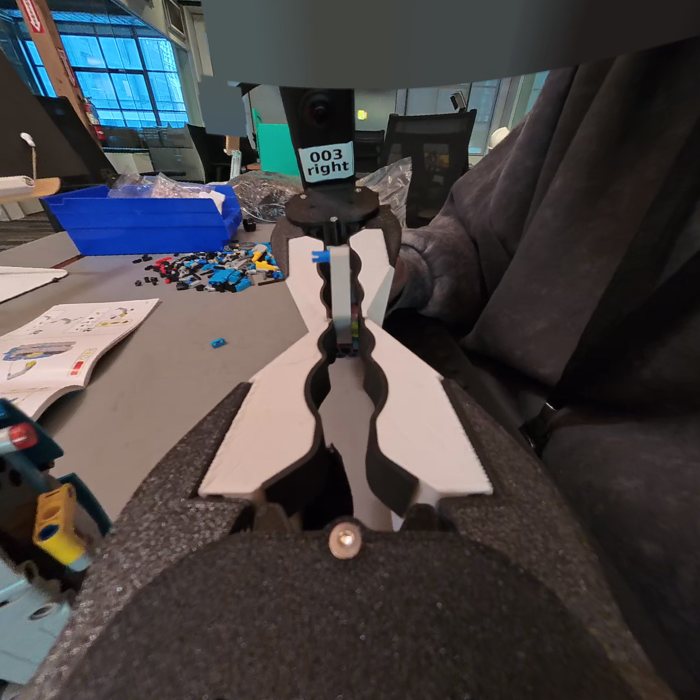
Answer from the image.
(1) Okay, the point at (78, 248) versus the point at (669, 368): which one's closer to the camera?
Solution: The point at (669, 368).
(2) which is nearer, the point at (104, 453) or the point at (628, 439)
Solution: The point at (628, 439).
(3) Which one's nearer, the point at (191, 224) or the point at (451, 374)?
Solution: The point at (451, 374).
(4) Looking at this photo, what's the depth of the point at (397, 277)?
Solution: 11.5 inches.
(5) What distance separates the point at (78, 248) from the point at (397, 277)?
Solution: 25.3 inches.
